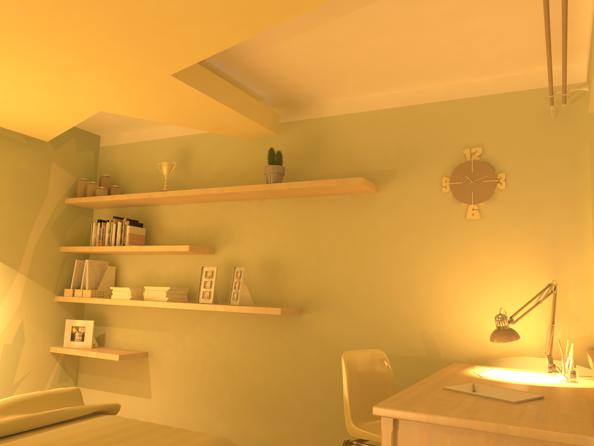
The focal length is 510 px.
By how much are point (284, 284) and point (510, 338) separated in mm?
1582

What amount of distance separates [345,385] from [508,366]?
979mm

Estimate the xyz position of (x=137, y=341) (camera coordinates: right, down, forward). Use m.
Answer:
(-1.27, 0.94, 4.09)

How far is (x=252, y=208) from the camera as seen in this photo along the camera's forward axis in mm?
3767

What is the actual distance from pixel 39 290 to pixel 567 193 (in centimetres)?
377

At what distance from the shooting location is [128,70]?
261 centimetres

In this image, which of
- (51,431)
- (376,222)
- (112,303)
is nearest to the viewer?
(51,431)

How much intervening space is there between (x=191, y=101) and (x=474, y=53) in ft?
5.28

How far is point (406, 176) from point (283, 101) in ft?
3.36

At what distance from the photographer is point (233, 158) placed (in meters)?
3.91

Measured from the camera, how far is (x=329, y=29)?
8.58 feet

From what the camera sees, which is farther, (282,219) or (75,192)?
(75,192)

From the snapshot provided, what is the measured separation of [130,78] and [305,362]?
2.04 m

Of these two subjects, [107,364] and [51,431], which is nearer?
[51,431]

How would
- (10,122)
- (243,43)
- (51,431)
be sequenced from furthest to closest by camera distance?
1. (10,122)
2. (243,43)
3. (51,431)

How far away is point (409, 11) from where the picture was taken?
7.94ft

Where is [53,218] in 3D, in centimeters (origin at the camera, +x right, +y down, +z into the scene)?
(-197, -4, 416)

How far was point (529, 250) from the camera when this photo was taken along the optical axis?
9.46 ft

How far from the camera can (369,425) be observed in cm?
261

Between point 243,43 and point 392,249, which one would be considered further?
point 392,249

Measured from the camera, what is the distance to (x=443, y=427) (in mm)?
1590

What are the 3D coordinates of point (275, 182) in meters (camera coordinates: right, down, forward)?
(-0.14, -0.27, 3.45)

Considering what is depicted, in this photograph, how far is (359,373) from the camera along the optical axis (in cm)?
267
